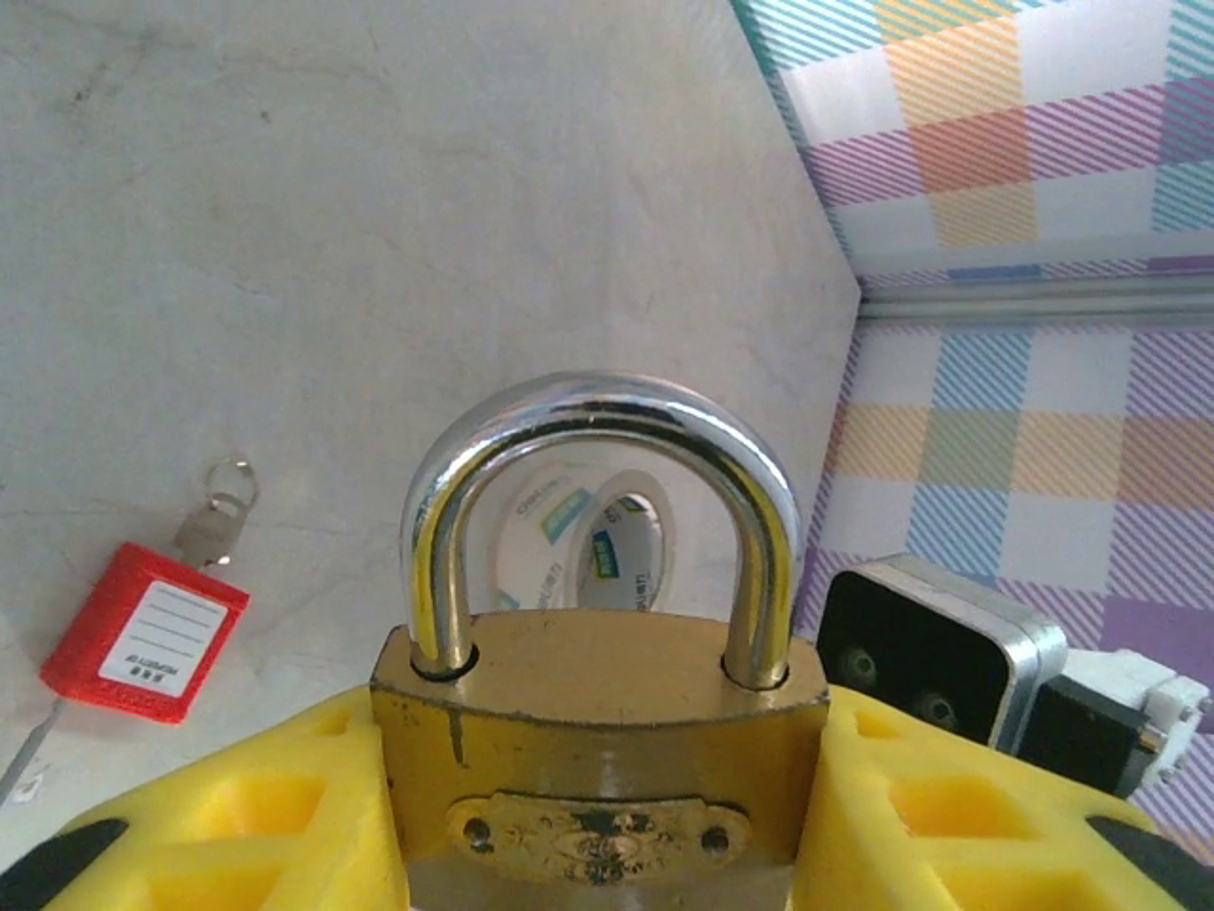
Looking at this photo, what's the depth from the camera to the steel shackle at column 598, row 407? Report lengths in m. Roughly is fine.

0.07 metres

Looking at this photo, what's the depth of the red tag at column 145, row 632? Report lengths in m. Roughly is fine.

0.22 metres

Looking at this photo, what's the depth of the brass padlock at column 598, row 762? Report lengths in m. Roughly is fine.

0.07 metres

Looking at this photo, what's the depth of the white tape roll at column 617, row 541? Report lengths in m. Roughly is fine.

0.43 metres

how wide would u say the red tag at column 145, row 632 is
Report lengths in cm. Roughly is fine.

4 centimetres

